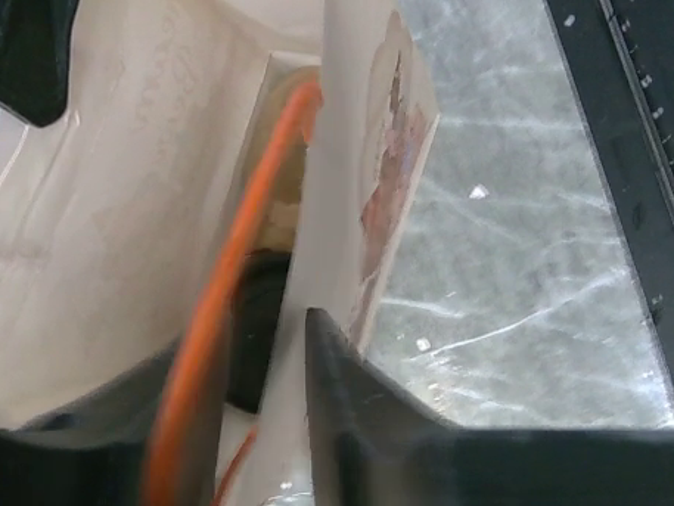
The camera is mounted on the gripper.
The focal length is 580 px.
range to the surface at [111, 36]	7.3 in
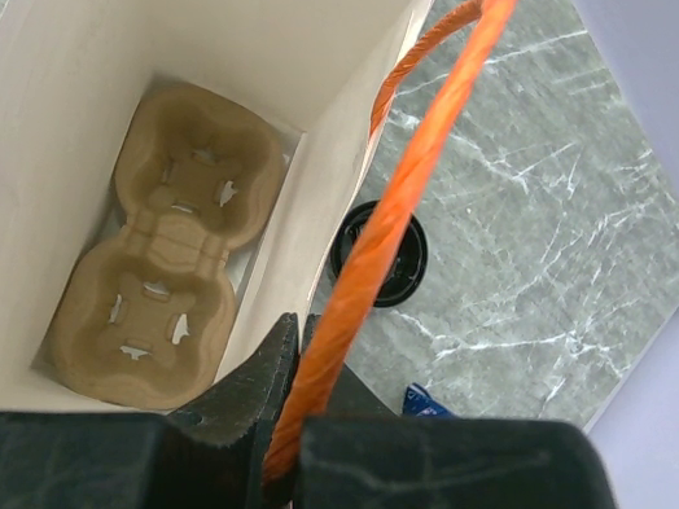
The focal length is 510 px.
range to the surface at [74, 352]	11.0 in
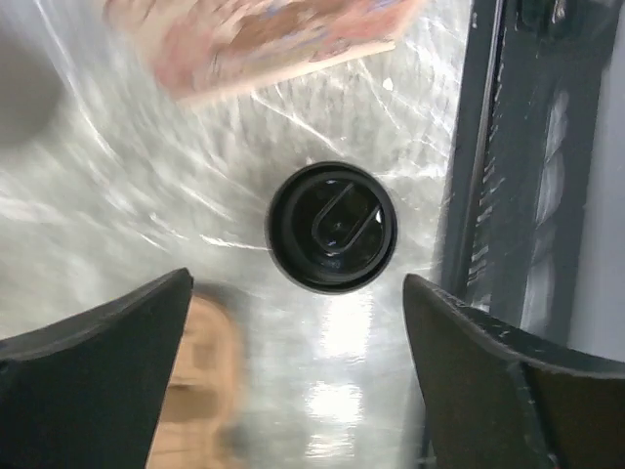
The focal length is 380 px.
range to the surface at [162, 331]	4.9 in
